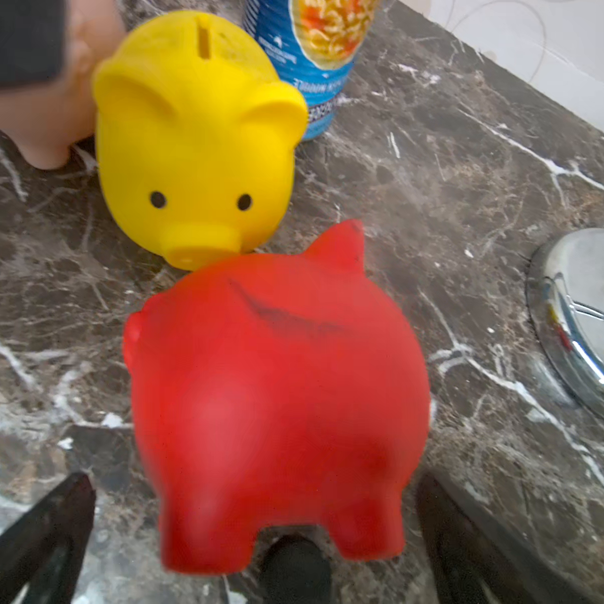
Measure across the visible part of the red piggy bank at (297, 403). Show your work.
Real span: about 9.7 cm
Endpoints: (136, 439), (426, 376)
Apparent span = sqrt((426 - 136)^2 + (439 - 376)^2) = 297 px
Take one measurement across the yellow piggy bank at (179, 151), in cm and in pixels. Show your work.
Real span: about 9.8 cm
Endpoints: (110, 212), (274, 70)
Apparent span = sqrt((274 - 110)^2 + (212 - 70)^2) = 217 px
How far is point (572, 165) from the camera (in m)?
0.32
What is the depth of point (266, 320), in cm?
10.3
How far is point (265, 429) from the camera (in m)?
0.09
